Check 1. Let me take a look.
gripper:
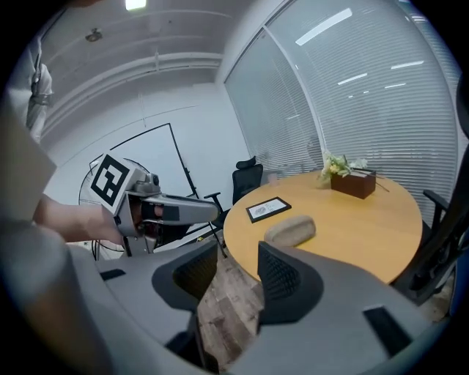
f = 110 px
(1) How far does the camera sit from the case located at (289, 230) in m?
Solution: Its depth is about 0.279 metres.
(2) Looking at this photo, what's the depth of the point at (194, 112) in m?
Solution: It's about 1.477 metres away.
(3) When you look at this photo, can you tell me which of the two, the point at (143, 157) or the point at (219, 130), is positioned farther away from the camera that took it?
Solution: Looks like the point at (219, 130).
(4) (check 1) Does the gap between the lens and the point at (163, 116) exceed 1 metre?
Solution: yes
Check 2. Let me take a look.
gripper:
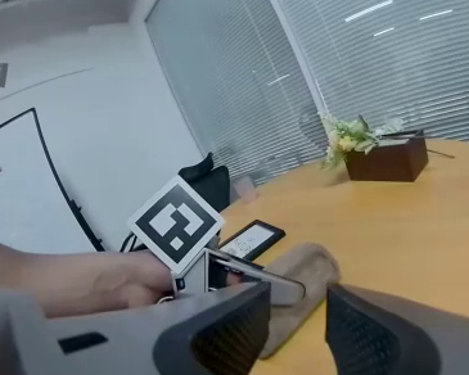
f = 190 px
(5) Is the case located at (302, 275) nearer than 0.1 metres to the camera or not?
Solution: no
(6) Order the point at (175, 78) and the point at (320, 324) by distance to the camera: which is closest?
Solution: the point at (320, 324)
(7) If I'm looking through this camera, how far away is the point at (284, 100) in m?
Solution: Somewhere near 0.981 metres.
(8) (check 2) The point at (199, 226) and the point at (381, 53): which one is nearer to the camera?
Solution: It's the point at (199, 226).
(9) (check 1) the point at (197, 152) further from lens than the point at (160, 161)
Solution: yes
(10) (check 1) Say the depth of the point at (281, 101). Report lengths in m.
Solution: That's 0.900 metres.
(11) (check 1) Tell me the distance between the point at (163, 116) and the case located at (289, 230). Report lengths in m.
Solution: Roughly 2.007 metres.
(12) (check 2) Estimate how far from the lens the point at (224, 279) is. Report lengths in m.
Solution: The point at (224, 279) sits about 0.178 metres away.
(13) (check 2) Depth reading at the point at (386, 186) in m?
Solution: The point at (386, 186) sits about 0.363 metres away.
